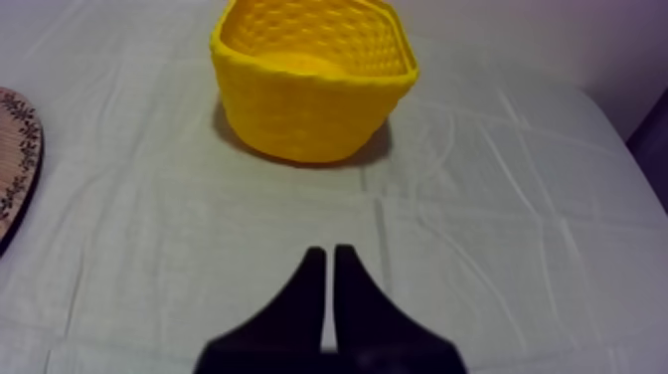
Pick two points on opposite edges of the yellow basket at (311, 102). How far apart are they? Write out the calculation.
Actual size ≈ 15.9 cm
Edge pixels: (218, 81), (415, 81)
Size in the image = 415 - 218 = 197 px
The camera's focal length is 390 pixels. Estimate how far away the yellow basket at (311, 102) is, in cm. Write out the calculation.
Distance from the camera = focal length · actual size / size in the image = 390 · 15.9 / 197 = 31.5 cm
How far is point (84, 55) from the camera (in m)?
0.390
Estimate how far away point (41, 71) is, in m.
0.354
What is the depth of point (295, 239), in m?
0.301
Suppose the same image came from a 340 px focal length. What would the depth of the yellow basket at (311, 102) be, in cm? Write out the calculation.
Distance from the camera = focal length · actual size / size in the image = 340 · 15.9 / 197 = 27.4 cm
